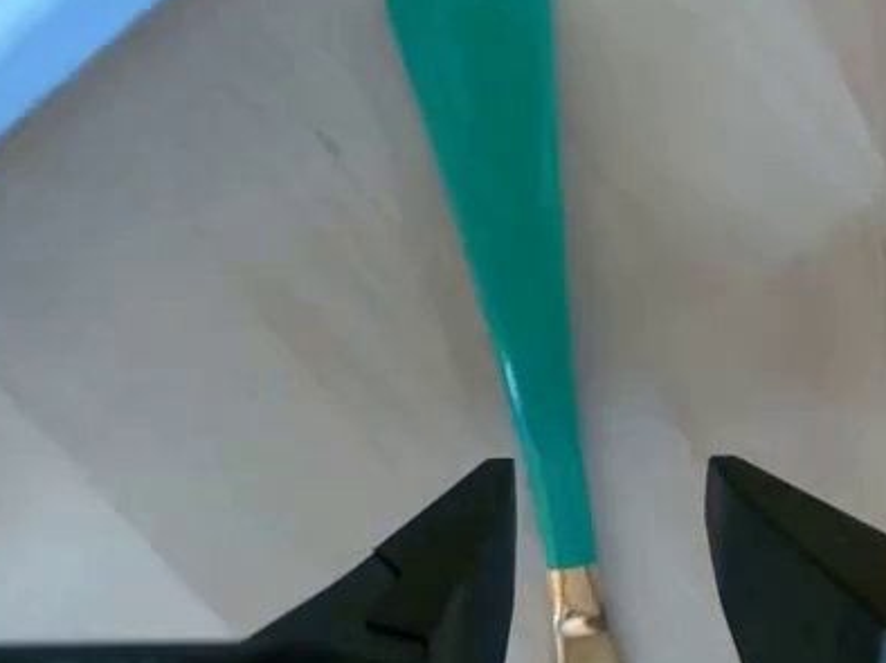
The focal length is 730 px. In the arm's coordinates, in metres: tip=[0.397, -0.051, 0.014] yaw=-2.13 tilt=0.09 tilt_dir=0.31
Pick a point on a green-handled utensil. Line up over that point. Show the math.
Green-handled utensil: pixel (468, 16)
Going straight down, the gripper lands at: (615, 452)
Error right in the picture: about -0.023 m
Error up in the picture: about 0.068 m
Picture right, in the arm's axes = (cos(yaw), sin(yaw)) = (cos(-2.13), sin(-2.13)) = (-0.531, -0.848)
Picture up, in the arm's axes = (-sin(yaw), cos(yaw)) = (0.848, -0.531)
Move = error right * picture right + error up * picture up = -0.023 * (-0.531, -0.848) + 0.068 * (0.848, -0.531) = (0.070, -0.017) m
Target = tip + move = (0.397, -0.051) + (0.070, -0.017) = (0.467, -0.068) m
Distance to move = sqrt(0.070^2 + (-0.017)^2) = 0.072 m
Already lined up (within 0.02 m)? 0.072 >= 0.02, so no
